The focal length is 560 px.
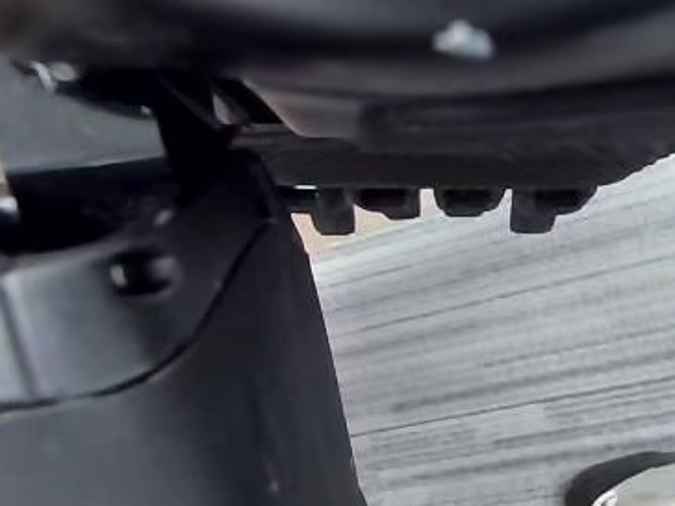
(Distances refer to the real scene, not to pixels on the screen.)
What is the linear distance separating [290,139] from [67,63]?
24 millimetres

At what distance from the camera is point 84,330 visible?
0.051m

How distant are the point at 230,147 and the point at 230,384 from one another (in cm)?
2.6

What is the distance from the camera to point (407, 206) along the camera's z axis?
9.9 centimetres

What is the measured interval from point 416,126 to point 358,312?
0.624m

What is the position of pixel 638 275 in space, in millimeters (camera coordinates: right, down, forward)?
(310, 22, 556)

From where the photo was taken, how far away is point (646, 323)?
540 mm

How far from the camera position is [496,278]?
24.34 inches

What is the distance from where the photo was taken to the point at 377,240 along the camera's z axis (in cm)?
69.5

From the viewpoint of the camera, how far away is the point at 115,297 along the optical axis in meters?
0.050

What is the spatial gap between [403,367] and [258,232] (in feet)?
1.954

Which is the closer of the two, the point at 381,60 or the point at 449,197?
the point at 381,60

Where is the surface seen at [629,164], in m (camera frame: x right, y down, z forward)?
(0.041, -0.012, 0.077)

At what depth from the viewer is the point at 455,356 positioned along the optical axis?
0.615 m

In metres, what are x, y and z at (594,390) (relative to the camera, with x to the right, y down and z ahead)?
(0.263, 0.140, 0.543)

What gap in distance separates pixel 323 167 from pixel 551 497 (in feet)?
1.857

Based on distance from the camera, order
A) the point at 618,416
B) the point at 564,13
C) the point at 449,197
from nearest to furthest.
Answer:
the point at 564,13 → the point at 449,197 → the point at 618,416

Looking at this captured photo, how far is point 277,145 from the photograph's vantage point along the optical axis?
0.234 ft

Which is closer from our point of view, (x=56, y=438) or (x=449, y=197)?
(x=56, y=438)

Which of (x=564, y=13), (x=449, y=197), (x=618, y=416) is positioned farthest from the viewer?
(x=618, y=416)

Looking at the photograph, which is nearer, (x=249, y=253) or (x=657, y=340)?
(x=249, y=253)

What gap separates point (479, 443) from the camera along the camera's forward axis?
577 millimetres

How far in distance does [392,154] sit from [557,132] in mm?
20
